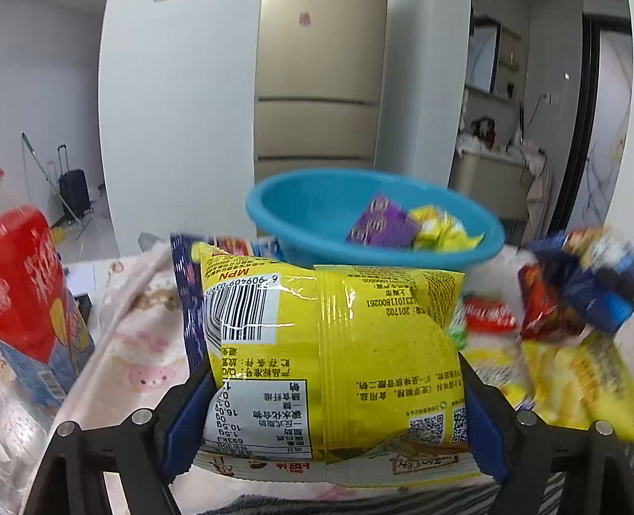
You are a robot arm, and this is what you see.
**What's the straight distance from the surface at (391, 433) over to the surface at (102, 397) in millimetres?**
Close to 228 mm.

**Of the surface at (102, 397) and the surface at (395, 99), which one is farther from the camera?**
My answer is the surface at (395, 99).

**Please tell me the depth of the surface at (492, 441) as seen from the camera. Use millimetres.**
Around 59 mm.

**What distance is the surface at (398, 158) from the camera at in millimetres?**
The surface at (398, 158) sits about 1535 mm away.

